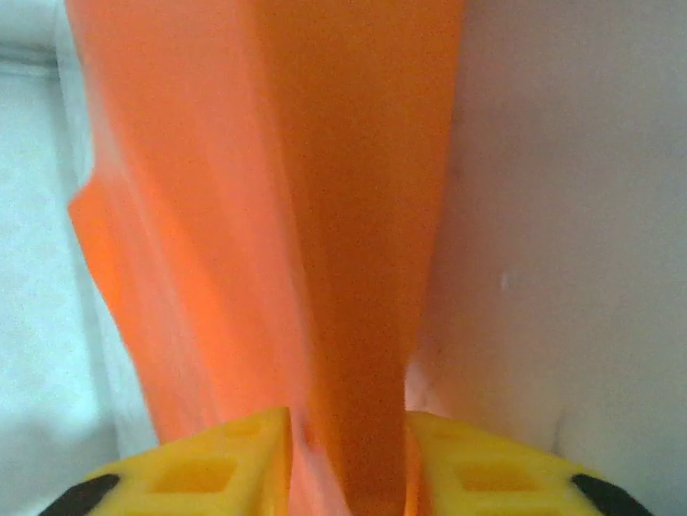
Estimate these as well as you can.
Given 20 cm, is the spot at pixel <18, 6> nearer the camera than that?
No
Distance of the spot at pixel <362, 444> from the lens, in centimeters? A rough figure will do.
Around 8 cm
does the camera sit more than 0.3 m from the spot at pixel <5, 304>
Yes
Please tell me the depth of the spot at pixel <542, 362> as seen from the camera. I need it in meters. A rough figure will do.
Around 0.07 m
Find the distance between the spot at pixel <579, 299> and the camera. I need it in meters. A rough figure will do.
Around 0.07 m
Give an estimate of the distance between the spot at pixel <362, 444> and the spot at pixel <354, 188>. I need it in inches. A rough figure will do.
Around 2 in
